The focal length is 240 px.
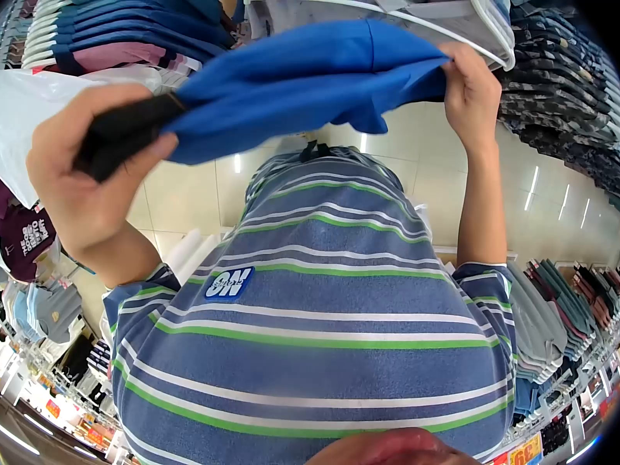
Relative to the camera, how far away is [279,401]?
133 millimetres

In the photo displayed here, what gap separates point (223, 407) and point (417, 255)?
237mm

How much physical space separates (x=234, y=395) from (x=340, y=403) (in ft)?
0.247

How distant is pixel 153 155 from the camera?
10.2 cm

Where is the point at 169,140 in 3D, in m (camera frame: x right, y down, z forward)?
(-0.074, -0.050, 0.104)

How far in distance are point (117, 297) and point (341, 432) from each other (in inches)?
11.77

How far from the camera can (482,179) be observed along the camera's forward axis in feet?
0.736

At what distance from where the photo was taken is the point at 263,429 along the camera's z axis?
11.7 cm

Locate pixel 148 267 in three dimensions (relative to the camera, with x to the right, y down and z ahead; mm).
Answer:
(-214, 46, 261)

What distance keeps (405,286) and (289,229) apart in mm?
137

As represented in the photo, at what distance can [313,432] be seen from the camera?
0.378 feet

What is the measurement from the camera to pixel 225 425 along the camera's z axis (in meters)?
0.118

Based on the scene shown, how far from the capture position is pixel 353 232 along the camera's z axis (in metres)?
0.260

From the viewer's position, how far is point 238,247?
265mm

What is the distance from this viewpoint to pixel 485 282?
10.23 inches

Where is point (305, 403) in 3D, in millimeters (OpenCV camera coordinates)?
(0, 117, 132)
